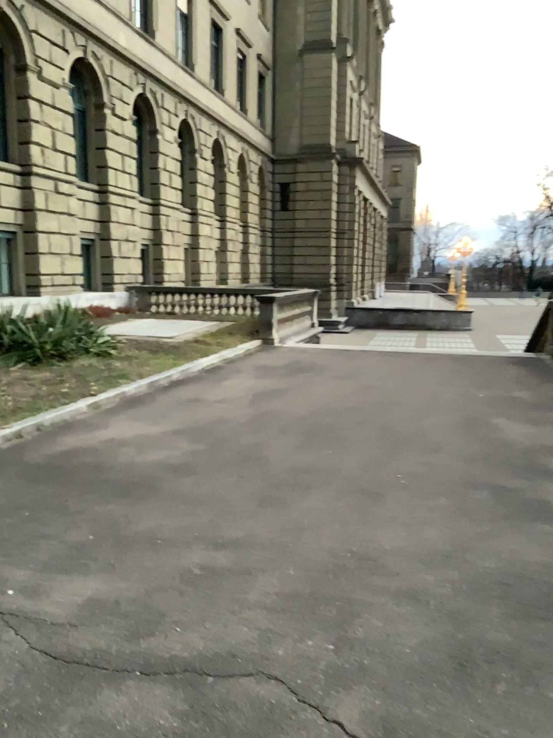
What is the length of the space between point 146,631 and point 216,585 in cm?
48

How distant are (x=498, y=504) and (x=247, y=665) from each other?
8.14 feet

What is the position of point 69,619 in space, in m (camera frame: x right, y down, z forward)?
(-0.91, 1.14, 2.70)

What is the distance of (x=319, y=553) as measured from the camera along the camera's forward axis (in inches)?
136

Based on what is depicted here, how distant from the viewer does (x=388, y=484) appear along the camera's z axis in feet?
15.2

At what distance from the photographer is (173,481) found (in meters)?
4.46

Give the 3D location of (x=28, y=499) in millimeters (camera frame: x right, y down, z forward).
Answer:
(-1636, 914, 4070)

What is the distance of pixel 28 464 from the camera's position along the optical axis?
4.78 metres

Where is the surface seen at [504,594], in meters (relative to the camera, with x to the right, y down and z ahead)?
(1.15, 1.17, 3.09)

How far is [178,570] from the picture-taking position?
10.4ft

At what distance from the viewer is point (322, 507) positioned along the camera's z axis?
13.6ft

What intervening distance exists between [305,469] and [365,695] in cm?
260

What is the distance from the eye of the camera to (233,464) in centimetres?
492

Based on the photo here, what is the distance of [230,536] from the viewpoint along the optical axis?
3611mm

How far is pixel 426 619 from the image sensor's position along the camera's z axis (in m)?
2.83

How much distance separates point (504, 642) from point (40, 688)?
75.3 inches
